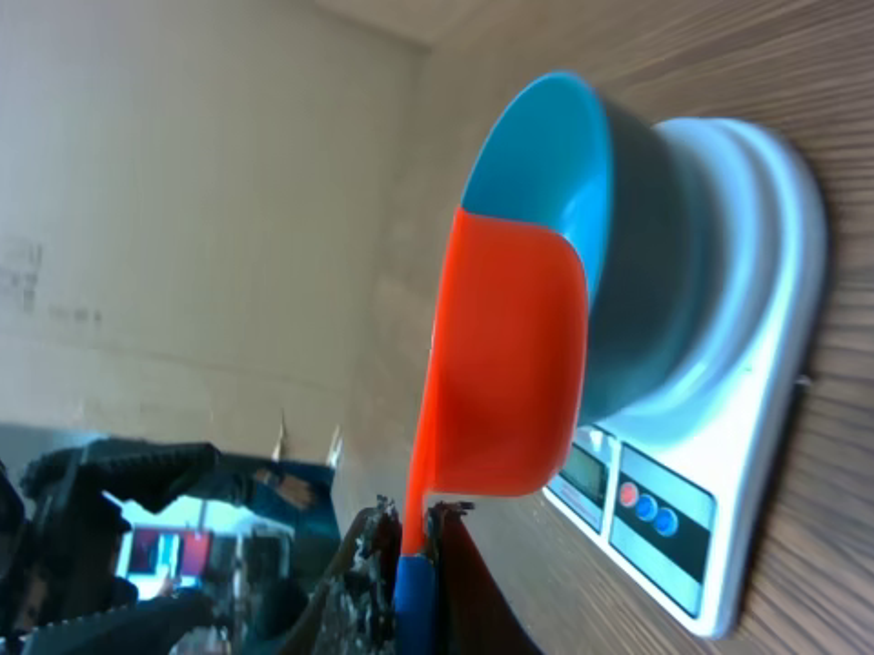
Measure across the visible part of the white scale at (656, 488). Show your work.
True span ≈ 21.2 cm
Edge pixels: (633, 578), (753, 126)
Span in pixels = √((753 − 633)² + (578 − 126)²) = 468 px
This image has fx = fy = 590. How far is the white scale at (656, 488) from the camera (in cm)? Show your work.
Depth = focal length × true span ÷ span in pixels = 590 × 21.2 ÷ 468 = 26.7 cm
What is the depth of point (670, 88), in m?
0.348
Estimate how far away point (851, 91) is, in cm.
23.6
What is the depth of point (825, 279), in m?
0.231
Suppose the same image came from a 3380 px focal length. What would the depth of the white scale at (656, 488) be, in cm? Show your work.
Depth = focal length × true span ÷ span in pixels = 3380 × 21.2 ÷ 468 = 153.1 cm
